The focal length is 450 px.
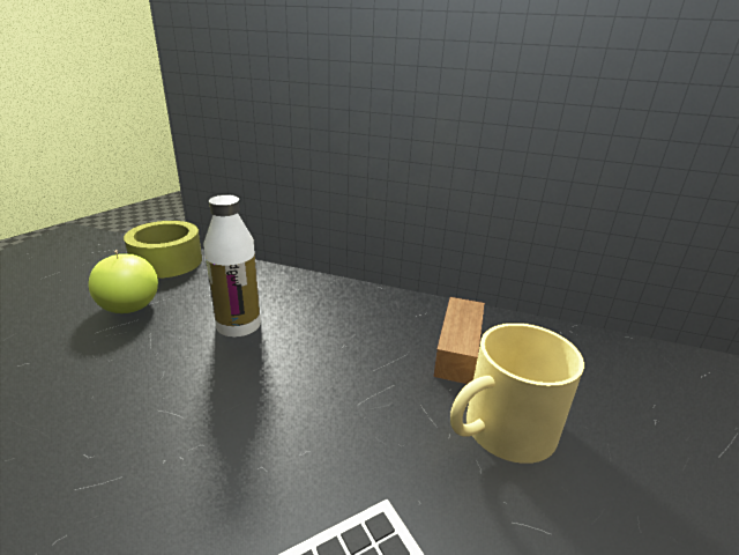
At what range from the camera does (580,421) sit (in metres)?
0.439

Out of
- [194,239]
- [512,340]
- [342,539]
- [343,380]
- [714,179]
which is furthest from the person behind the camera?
[714,179]

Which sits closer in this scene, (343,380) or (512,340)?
(512,340)

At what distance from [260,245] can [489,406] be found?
31.75 inches

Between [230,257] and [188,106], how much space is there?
646 millimetres

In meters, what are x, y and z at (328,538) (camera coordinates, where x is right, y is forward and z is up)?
(-0.028, 0.314, -0.181)

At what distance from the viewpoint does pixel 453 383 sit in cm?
47.9

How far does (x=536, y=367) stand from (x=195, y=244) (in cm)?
50.0

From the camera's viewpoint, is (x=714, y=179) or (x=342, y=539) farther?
(x=714, y=179)

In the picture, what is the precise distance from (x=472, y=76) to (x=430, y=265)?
0.371 metres

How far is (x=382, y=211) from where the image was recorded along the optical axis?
3.084ft

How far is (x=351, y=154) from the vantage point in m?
0.907

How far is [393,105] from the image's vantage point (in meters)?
0.839

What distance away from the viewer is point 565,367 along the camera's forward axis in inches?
15.98

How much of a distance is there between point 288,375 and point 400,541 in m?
0.215

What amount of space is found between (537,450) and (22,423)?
1.503 ft

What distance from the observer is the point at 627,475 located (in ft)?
1.266

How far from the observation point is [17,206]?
2.263m

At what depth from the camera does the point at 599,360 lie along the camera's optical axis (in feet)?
1.719

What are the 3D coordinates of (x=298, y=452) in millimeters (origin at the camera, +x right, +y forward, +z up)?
(-62, 393, -152)

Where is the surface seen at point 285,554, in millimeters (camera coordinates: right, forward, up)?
(-56, 304, -185)

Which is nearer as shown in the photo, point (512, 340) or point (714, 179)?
point (512, 340)

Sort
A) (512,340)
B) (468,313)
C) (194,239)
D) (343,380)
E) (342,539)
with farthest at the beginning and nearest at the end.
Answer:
(194,239)
(468,313)
(343,380)
(512,340)
(342,539)
